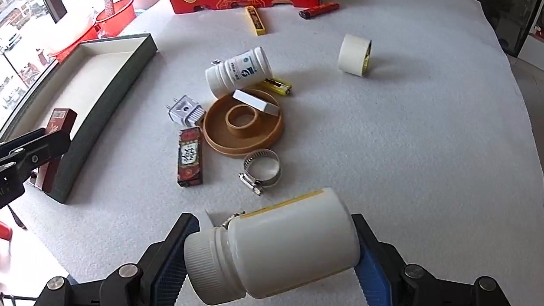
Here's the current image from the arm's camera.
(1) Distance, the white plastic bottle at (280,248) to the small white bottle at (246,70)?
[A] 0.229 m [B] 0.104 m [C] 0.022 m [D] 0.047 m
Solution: A
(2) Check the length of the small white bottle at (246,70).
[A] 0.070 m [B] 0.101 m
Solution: A
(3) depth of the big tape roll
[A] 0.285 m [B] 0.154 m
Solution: A
